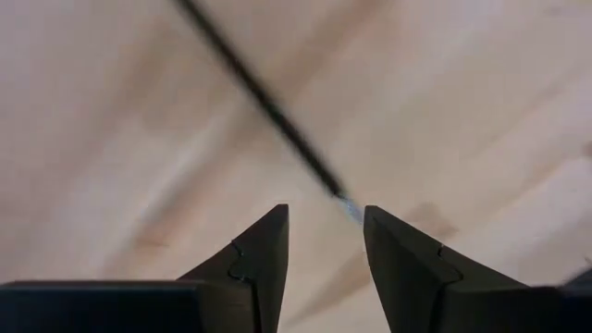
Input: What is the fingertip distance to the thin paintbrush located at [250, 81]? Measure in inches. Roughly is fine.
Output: The straight-line distance between the gripper tips and the thin paintbrush located at [250, 81] is 2 in.
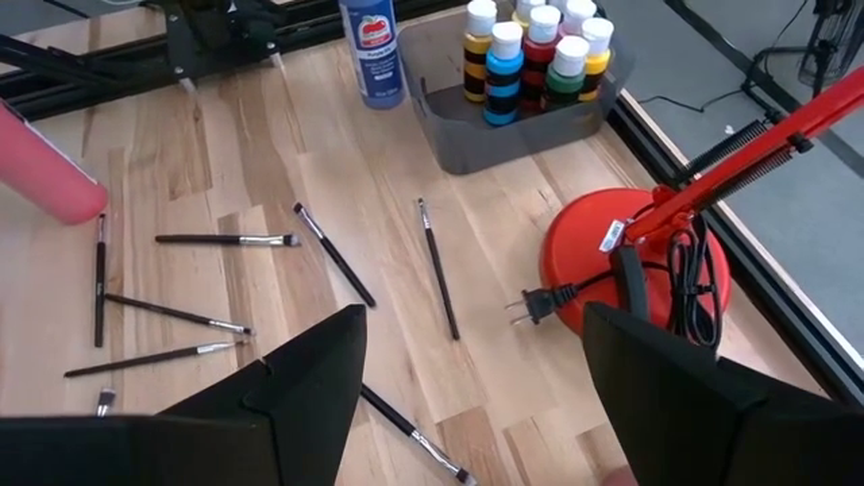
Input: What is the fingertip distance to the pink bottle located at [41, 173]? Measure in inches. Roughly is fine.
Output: The straight-line distance between the gripper tips and the pink bottle located at [41, 173] is 18 in.
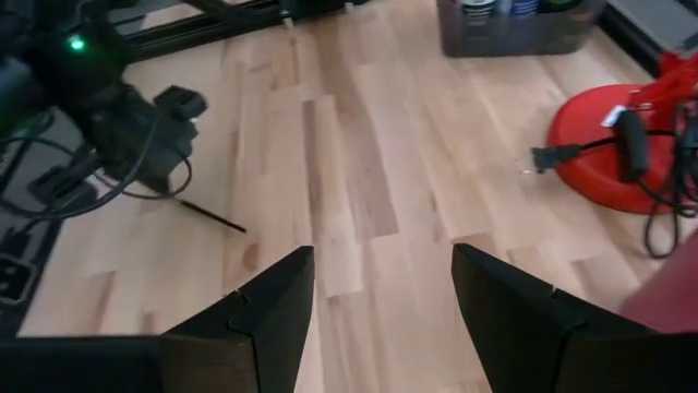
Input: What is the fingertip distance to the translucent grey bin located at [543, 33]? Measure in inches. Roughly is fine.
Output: The straight-line distance between the gripper tips and the translucent grey bin located at [543, 33] is 17 in.
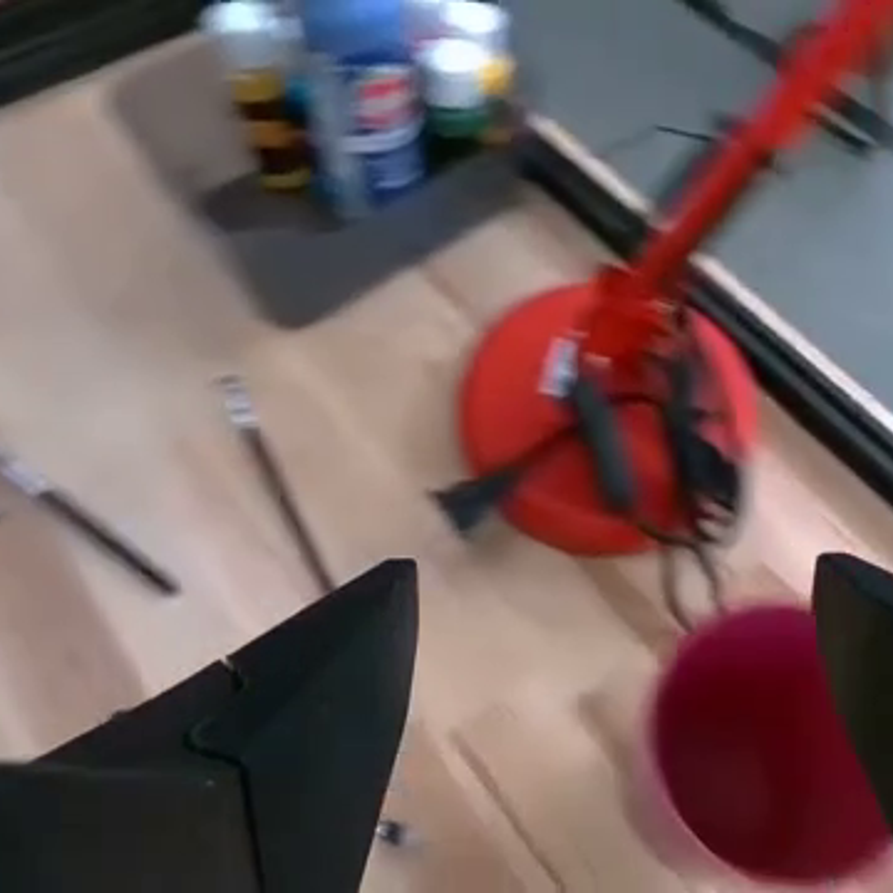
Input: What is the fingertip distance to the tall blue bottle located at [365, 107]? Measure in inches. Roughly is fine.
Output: The straight-line distance between the gripper tips and the tall blue bottle located at [365, 107] is 13 in.
